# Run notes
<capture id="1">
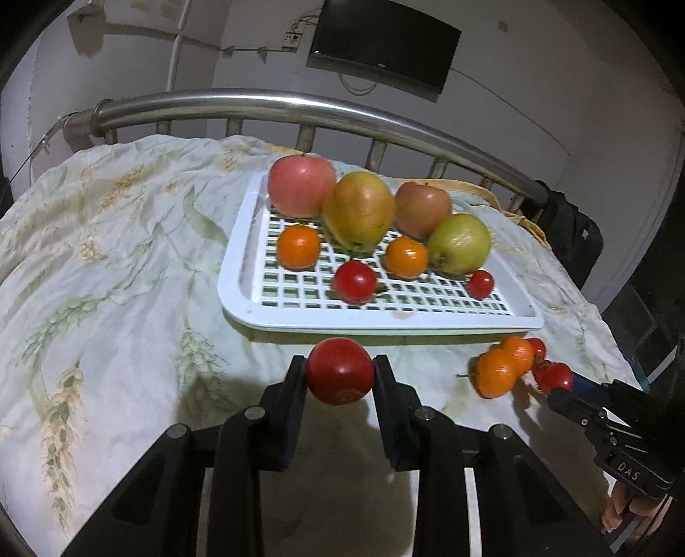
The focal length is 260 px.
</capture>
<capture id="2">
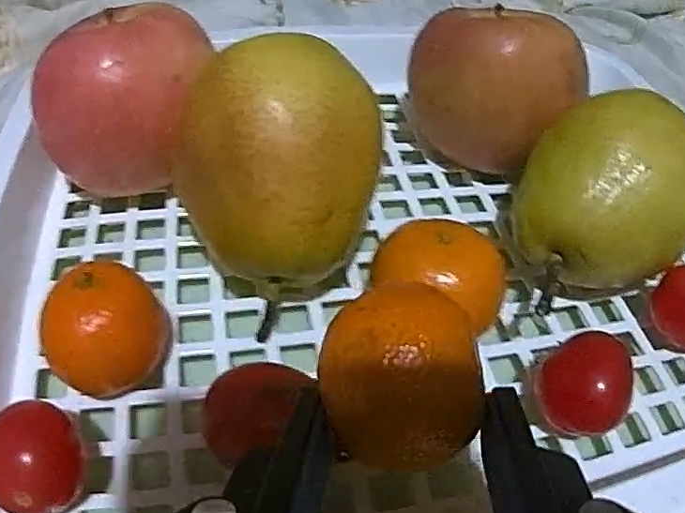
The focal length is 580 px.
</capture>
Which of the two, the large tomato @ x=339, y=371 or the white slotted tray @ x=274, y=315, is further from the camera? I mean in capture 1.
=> white slotted tray
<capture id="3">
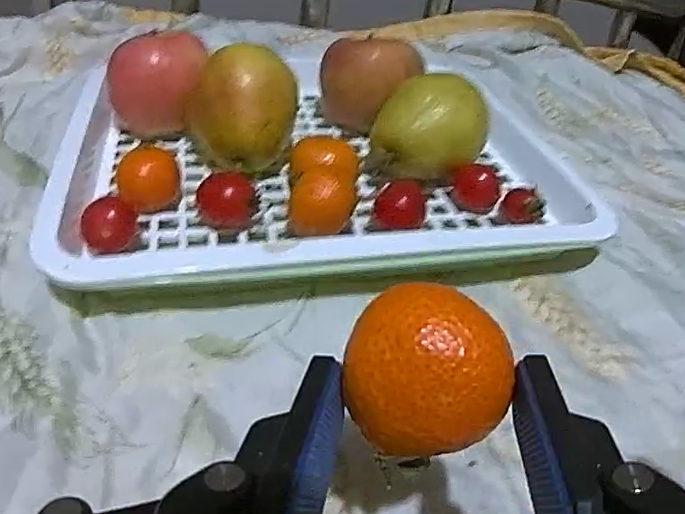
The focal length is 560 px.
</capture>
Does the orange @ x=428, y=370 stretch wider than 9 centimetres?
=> No
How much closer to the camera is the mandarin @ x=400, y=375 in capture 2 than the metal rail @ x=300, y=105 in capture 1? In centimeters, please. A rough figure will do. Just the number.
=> 26
